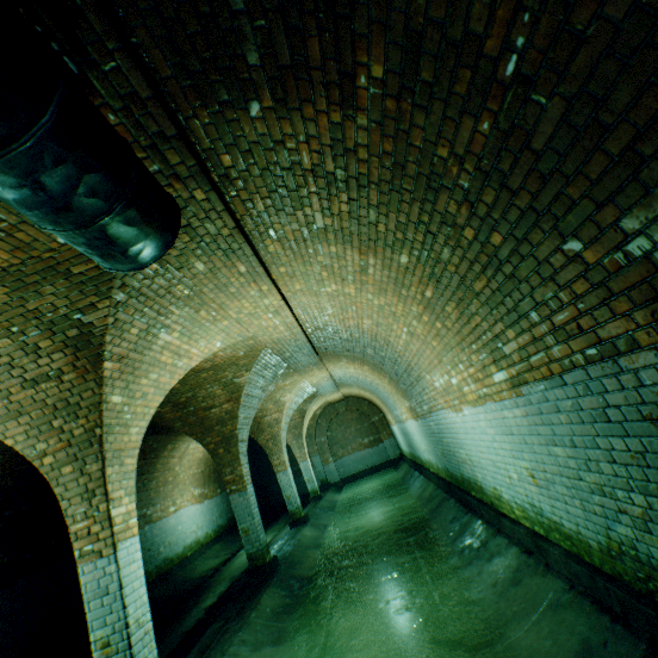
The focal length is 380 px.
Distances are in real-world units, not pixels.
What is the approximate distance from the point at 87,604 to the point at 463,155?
5.65 m

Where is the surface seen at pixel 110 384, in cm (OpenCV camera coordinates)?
(-259, 65, 444)

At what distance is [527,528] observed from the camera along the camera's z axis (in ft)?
16.4

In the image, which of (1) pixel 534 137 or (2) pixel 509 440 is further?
(2) pixel 509 440

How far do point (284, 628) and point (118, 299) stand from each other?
18.9ft

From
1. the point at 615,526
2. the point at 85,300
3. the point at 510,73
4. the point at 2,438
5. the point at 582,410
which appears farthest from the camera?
the point at 2,438

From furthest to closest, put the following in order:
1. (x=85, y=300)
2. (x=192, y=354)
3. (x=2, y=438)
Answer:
(x=192, y=354)
(x=2, y=438)
(x=85, y=300)

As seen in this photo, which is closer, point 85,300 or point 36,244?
point 36,244

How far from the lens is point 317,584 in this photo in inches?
310

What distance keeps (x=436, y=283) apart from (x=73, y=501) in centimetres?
480

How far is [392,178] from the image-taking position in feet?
9.29

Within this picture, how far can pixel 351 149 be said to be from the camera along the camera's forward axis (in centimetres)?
272

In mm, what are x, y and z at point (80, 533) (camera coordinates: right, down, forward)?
(-2853, 2334, 4376)

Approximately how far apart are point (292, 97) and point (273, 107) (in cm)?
18

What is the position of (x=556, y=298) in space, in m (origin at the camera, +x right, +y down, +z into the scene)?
(1.41, -0.19, 2.42)

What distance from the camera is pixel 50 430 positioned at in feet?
14.4

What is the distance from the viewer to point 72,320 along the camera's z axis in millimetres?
3861

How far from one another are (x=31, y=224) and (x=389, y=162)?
2.81m

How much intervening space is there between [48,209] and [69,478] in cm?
403

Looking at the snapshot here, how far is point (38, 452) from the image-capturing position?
4427 millimetres

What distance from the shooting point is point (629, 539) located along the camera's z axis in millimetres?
2878

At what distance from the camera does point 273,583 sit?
312 inches

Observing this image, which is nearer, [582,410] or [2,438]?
[582,410]
